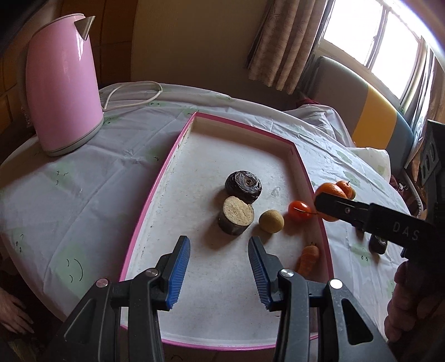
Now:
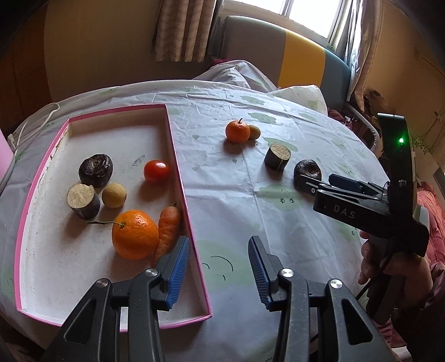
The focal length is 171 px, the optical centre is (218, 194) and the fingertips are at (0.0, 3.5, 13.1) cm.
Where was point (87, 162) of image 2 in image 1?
[239, 176]
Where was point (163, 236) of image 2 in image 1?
[307, 269]
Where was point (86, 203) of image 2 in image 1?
[248, 223]
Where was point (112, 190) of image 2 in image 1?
[274, 218]
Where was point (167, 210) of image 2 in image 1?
[314, 249]
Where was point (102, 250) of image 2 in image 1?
[248, 271]
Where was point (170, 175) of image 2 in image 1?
[309, 218]
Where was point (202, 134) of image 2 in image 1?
[317, 183]
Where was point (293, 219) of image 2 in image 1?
[365, 273]
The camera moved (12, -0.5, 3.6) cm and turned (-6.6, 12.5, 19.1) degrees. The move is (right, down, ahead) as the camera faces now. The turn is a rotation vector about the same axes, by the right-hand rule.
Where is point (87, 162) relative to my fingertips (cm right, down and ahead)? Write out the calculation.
Match in image 1: (239, 176)
Lens distortion: too large to triangulate
Depth ≈ 14.9 cm
Right of the camera ≈ -14.8 cm
Down from the camera ≈ -3.6 cm
Offset = (right, down, depth) - fingertips = (-14.8, -3.6, 14.9) - (0.0, 3.5, 13.1) = (-14.8, -7.1, 1.8) cm
Between the fingers? no
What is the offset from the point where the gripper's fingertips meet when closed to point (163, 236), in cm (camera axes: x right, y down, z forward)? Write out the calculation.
Match in image 1: (307, 269)
Lens distortion: too large to triangulate
Depth ≈ 13.3 cm
Right of the camera ≈ -4.6 cm
Down from the camera ≈ 3.5 cm
Offset = (right, down, depth) - fingertips = (-4.6, 3.5, 13.3) - (0.0, 3.5, 13.1) = (-4.6, 0.0, 0.2) cm
Between the fingers? maybe
